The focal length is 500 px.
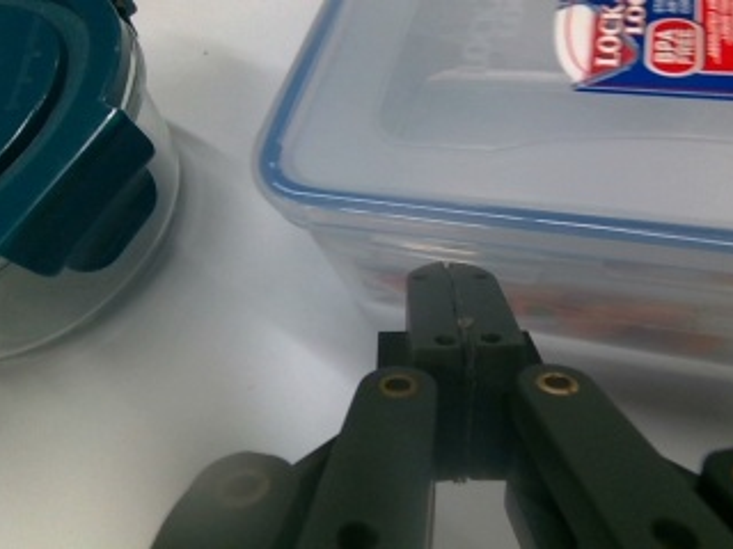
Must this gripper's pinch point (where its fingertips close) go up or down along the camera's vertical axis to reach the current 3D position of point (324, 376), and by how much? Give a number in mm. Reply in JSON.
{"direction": "down", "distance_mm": 27}

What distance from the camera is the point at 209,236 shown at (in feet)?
0.67

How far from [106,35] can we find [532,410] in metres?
0.17

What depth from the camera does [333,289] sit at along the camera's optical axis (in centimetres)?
18.0

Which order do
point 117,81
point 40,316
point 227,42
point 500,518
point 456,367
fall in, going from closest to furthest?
1. point 456,367
2. point 500,518
3. point 117,81
4. point 40,316
5. point 227,42

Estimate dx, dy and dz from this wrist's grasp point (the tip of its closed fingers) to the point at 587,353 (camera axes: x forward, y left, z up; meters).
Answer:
(0.036, -0.051, -0.018)

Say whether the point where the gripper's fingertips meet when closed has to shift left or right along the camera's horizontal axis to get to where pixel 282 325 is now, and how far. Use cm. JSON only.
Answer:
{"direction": "left", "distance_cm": 4.6}

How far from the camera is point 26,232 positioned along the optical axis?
0.13m

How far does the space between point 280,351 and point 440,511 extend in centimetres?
7.3

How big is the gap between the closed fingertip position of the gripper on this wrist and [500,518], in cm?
6.7

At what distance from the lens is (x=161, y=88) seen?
257 mm

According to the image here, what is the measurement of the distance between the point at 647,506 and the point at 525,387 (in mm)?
23

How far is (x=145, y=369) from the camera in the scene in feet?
0.60

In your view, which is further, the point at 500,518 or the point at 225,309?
the point at 225,309

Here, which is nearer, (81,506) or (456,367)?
(456,367)

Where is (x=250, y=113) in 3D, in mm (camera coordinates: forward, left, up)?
(233, 53, 74)

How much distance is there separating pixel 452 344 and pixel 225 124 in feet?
0.62

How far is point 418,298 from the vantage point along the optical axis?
93mm

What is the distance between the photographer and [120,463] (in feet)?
0.55

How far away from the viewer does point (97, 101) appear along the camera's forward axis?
0.484 ft

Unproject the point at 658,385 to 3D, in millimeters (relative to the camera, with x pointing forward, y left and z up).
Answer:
(141, -86, -33)

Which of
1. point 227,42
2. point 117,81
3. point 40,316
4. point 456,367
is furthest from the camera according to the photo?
point 227,42

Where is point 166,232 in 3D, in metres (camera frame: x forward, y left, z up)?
(0.211, 0.082, 0.017)

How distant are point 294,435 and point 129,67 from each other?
0.414 ft

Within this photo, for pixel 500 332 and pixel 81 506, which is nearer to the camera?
pixel 500 332

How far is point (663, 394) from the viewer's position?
13.9 centimetres

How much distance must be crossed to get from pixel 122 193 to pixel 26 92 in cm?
4.0
